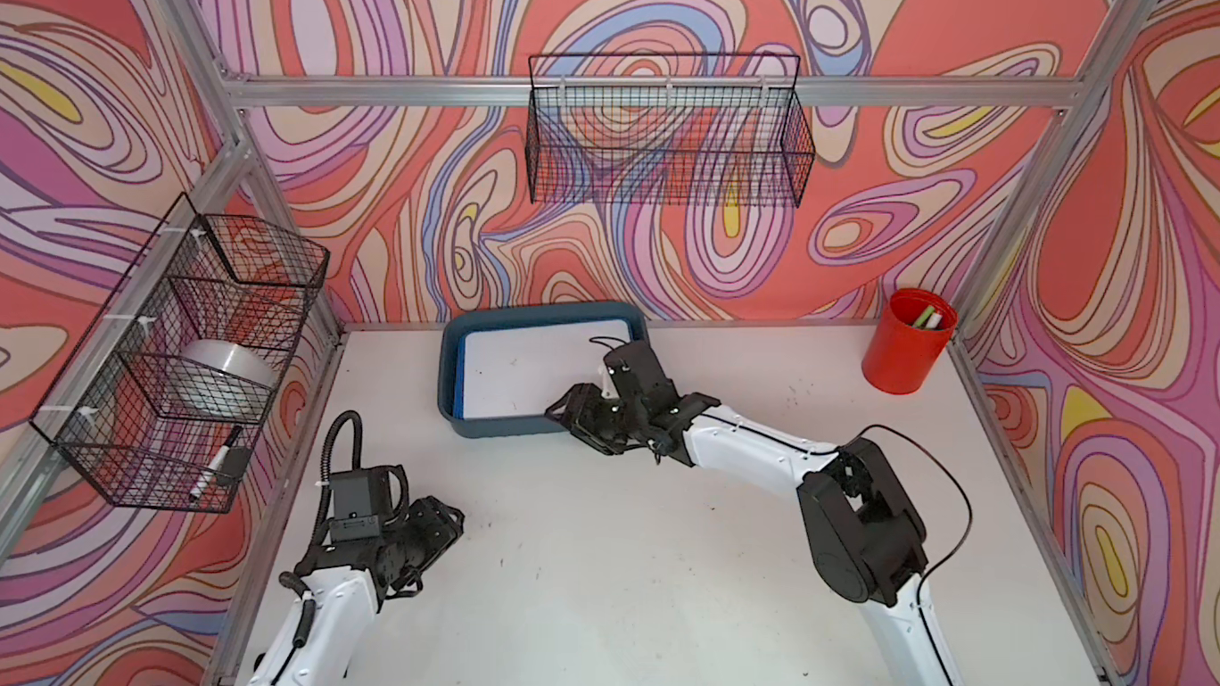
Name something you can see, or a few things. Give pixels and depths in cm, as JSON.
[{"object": "left wire basket", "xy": [170, 384], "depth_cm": 71.6}, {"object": "silver tape roll", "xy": [236, 375], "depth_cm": 70.8}]
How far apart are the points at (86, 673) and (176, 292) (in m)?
0.423
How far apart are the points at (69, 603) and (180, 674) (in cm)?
21.7
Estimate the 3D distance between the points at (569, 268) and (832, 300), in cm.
49.8
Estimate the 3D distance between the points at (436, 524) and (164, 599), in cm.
35.9
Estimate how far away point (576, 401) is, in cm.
89.1
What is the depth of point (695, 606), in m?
0.898
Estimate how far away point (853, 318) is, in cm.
126.7
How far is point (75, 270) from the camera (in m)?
0.669
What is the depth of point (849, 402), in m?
1.120
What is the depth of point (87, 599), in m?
0.695
